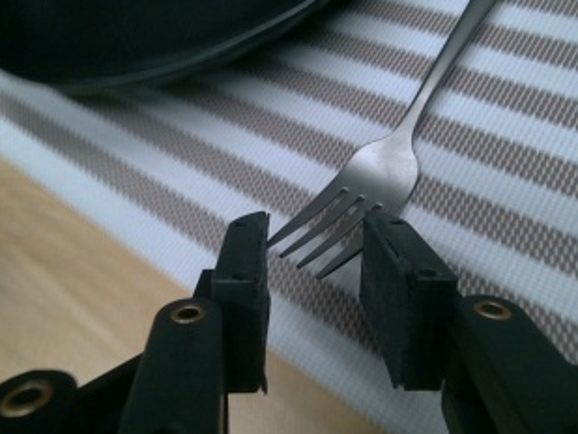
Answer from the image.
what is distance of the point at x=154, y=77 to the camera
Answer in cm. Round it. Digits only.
14

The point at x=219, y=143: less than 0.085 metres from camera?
no

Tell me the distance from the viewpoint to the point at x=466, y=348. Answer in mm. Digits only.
64

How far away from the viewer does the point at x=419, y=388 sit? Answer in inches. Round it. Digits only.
3

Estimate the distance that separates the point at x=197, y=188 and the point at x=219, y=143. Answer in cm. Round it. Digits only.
2

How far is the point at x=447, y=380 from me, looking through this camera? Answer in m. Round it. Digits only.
0.07

